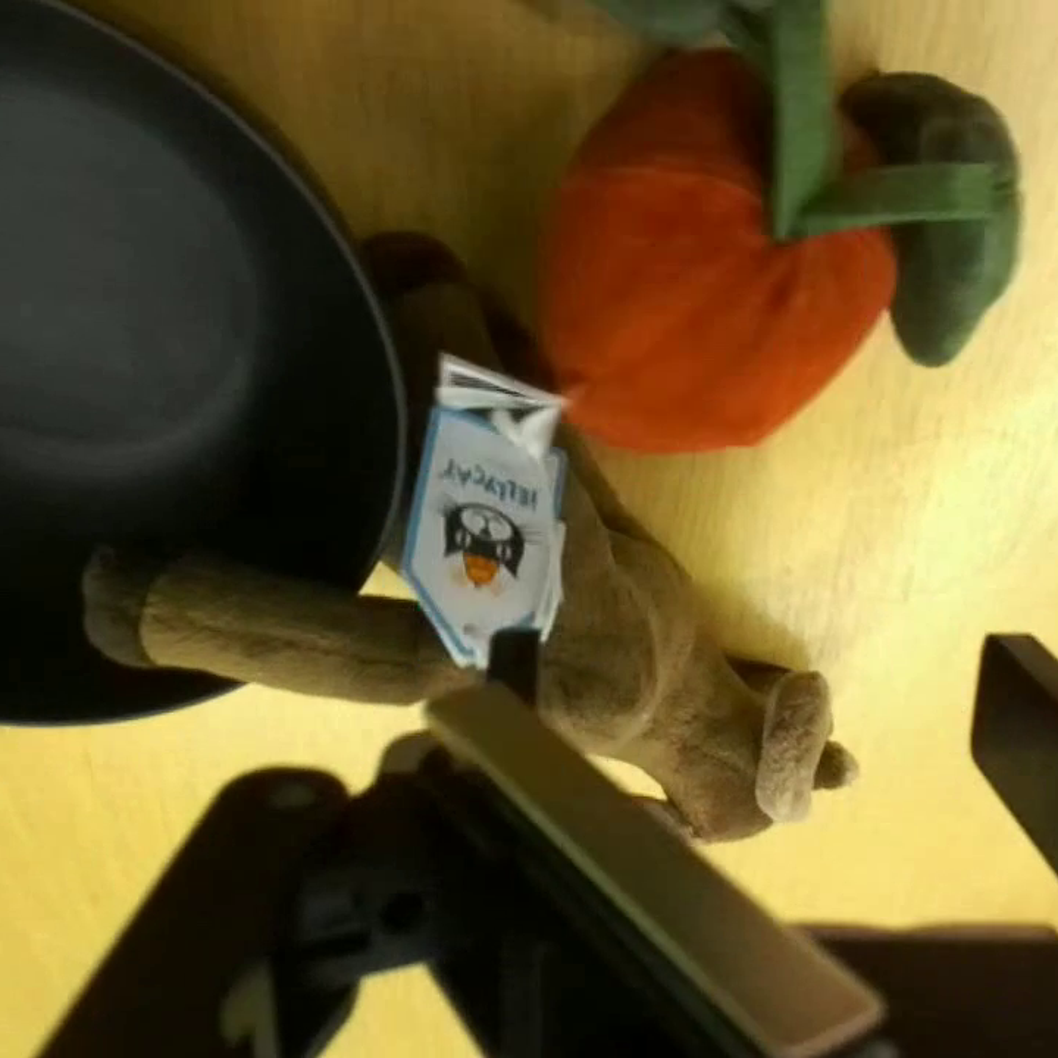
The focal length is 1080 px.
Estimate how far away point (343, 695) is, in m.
0.24
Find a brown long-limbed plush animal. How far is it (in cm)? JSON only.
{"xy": [714, 722], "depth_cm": 30.2}
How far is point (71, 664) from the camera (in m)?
0.28
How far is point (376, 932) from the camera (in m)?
0.11
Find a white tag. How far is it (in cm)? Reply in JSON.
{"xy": [485, 531], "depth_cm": 22.8}
